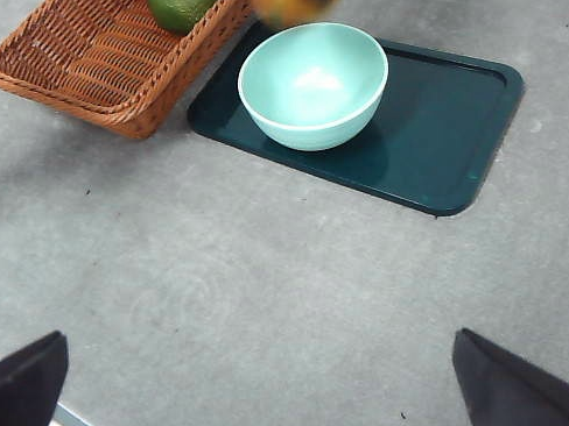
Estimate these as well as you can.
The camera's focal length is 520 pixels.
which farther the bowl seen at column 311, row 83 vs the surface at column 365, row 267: The bowl seen at column 311, row 83.
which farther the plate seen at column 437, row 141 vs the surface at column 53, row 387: The plate seen at column 437, row 141.
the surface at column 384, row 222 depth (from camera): 40.9cm.
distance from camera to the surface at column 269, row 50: 45.1cm.
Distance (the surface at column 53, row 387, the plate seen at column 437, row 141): 38.2cm.
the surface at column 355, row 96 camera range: 45.8cm.
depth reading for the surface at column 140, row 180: 46.5cm.
